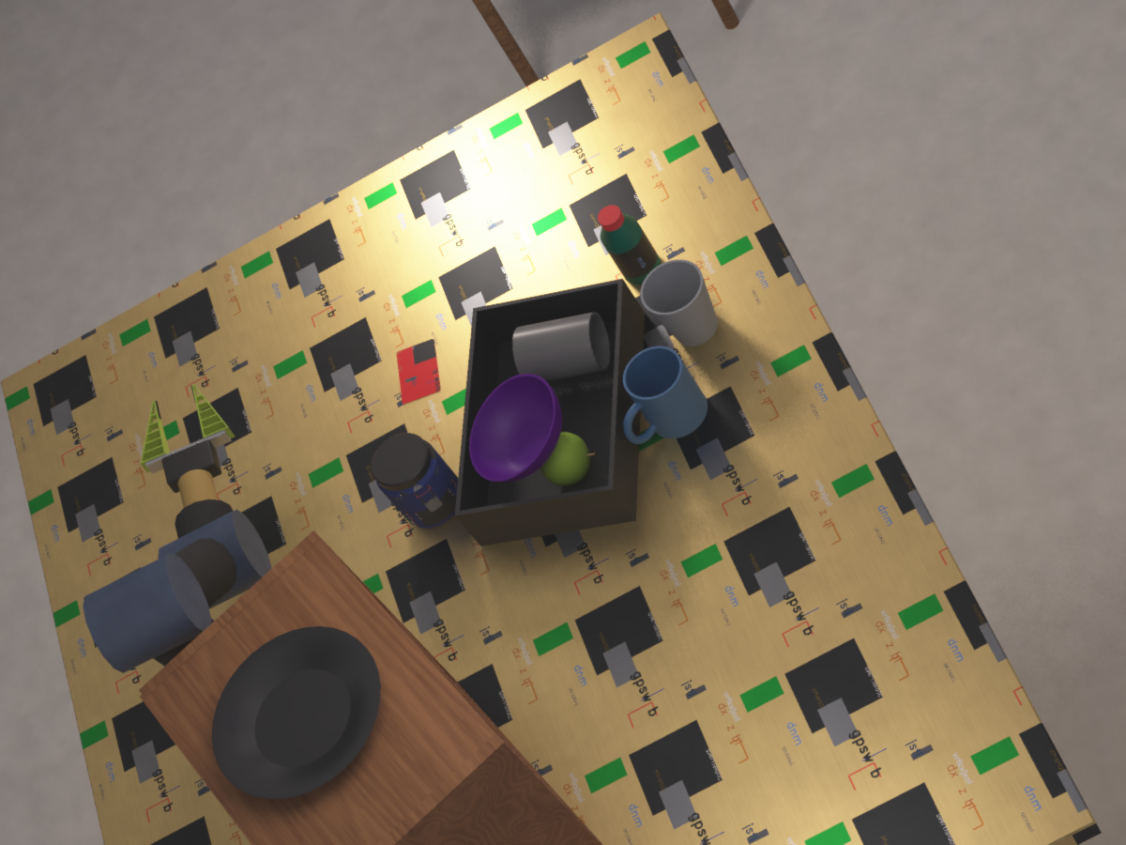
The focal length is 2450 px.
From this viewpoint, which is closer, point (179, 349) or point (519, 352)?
point (519, 352)

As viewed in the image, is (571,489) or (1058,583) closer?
(571,489)

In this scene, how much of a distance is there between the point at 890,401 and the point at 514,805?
1662mm

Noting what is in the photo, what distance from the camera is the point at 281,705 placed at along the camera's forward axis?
2474 millimetres

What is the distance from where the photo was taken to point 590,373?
3011 mm

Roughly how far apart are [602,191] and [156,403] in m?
0.63

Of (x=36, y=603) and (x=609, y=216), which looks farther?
(x=36, y=603)

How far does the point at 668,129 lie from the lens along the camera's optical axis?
10.432 ft

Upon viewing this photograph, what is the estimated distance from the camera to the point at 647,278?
2943 millimetres

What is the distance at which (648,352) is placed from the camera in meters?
2.89

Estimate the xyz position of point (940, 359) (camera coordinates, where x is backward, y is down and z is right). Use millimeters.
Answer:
(-3928, -102, 607)

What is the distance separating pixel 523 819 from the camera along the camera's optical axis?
8.005 ft

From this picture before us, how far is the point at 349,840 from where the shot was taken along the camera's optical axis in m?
2.36

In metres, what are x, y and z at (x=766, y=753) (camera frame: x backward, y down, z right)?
(-2.642, 0.357, 0.219)

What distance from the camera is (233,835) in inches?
112.50

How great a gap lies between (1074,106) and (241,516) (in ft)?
5.92

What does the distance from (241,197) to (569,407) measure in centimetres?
192.5
